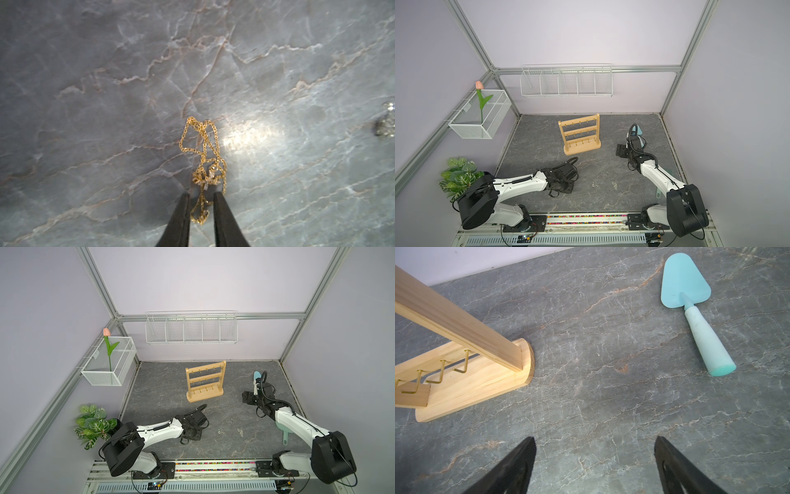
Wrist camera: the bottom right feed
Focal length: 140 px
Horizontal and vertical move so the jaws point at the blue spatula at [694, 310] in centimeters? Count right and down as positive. [+14.9, -6.5]
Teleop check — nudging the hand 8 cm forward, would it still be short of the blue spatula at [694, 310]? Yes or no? Yes
